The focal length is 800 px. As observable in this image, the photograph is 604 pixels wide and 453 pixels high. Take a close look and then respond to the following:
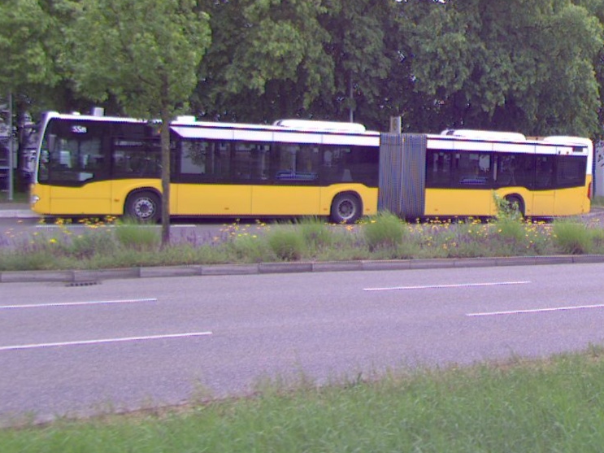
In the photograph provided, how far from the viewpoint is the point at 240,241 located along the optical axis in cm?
1560

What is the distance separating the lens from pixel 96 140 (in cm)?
2344

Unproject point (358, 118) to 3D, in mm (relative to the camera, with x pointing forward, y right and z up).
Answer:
(30996, 2185, 4013)

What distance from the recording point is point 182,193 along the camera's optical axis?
2404 centimetres

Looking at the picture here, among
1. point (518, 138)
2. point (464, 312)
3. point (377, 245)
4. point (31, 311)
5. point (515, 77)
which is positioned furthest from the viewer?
point (515, 77)

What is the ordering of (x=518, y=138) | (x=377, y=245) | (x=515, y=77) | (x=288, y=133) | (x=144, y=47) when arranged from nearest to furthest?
1. (x=144, y=47)
2. (x=377, y=245)
3. (x=288, y=133)
4. (x=518, y=138)
5. (x=515, y=77)

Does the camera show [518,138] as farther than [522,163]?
No

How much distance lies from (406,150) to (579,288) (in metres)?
14.6

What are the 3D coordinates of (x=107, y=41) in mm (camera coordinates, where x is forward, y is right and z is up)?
(14688, -3235, 3071)

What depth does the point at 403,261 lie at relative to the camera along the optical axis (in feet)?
51.9

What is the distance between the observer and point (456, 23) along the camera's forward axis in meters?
28.2

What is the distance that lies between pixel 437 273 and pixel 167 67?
6438 mm

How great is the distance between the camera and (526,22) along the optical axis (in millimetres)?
30213

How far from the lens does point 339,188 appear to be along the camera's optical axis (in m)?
25.3

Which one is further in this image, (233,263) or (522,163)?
(522,163)

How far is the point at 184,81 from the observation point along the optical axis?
1538 centimetres

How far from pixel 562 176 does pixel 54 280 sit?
1921 cm

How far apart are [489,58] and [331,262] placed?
1620 centimetres

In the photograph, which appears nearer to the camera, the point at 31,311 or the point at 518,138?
the point at 31,311

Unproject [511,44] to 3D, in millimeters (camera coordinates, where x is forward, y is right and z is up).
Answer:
(29767, 7990, 6752)

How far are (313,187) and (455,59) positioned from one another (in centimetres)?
754

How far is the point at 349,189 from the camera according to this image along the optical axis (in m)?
26.1

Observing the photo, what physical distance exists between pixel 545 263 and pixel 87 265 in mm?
8257
